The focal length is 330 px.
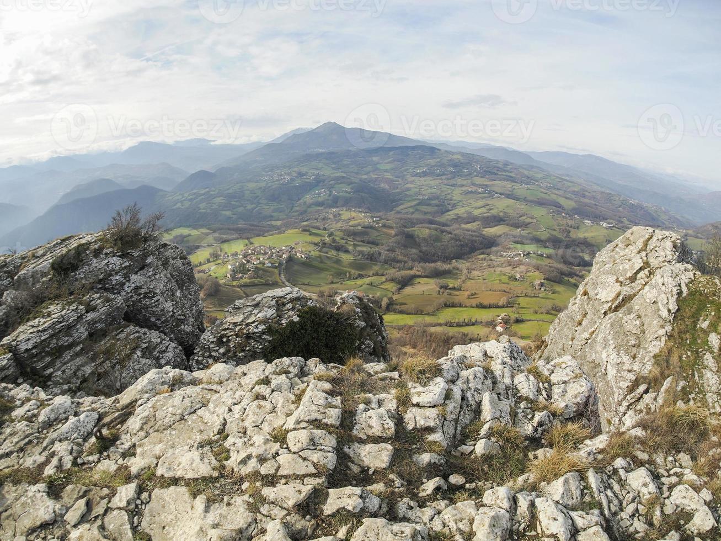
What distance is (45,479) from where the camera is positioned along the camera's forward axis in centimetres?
771

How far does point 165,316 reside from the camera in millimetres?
17719

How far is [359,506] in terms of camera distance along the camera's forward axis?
255 inches

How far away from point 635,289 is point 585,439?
16.6 meters

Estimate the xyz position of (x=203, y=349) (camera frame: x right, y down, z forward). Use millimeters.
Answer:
(-8035, 4018, 16797)

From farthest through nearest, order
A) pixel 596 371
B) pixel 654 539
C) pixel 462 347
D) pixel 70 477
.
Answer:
1. pixel 596 371
2. pixel 462 347
3. pixel 70 477
4. pixel 654 539

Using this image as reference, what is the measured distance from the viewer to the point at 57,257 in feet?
53.4

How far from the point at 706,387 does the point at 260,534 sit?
59.2 ft

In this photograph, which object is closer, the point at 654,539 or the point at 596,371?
the point at 654,539

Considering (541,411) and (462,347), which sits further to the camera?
(462,347)

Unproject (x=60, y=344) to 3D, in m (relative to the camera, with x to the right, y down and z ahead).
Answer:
(-12.59, 3.10, 13.81)

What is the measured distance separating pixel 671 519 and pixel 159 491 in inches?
406

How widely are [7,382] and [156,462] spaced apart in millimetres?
9059

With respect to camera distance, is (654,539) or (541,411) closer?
(654,539)

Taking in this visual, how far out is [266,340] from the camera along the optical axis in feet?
54.0

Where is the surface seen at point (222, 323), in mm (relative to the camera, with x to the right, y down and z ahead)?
(-7426, 2855, 17625)

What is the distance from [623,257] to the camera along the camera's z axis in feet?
75.6

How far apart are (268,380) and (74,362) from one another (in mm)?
9756

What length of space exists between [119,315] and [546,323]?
74945 mm

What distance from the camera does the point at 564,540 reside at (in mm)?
5723

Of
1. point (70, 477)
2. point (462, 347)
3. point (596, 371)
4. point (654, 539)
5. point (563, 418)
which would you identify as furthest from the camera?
point (596, 371)

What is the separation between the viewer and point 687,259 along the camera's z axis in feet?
70.7

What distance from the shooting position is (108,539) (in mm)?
6555
